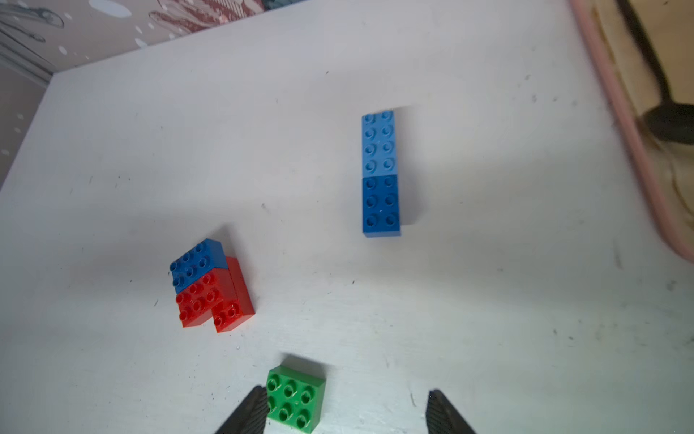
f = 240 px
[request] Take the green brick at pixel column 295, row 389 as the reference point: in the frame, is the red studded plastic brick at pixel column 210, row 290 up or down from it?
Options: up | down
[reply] up
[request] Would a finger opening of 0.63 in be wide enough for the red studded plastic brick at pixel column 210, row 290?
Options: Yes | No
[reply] No
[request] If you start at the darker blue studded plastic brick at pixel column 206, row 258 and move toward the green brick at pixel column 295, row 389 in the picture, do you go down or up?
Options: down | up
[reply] down
